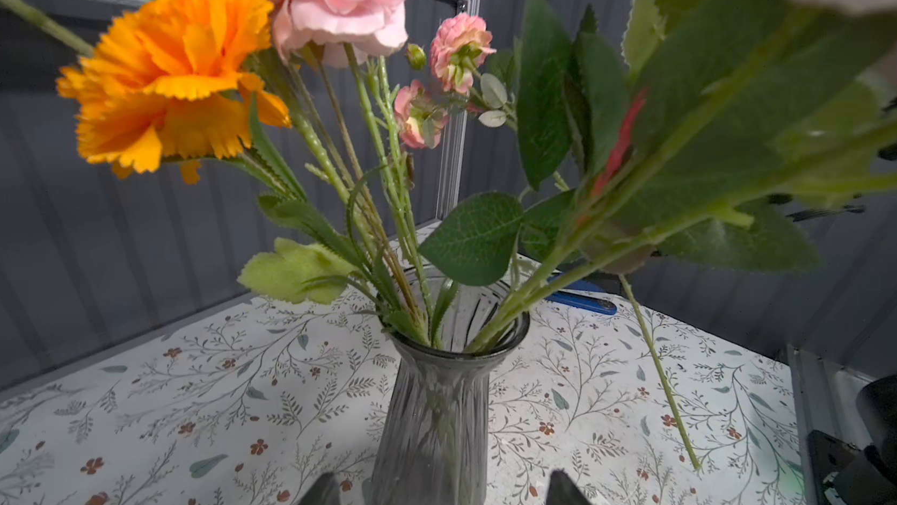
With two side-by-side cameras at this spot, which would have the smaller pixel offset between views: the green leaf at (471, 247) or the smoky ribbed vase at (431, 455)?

the smoky ribbed vase

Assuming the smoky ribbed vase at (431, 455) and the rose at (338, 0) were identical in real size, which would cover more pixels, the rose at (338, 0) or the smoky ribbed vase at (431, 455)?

the rose

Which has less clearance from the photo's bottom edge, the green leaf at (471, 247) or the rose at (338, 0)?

the green leaf

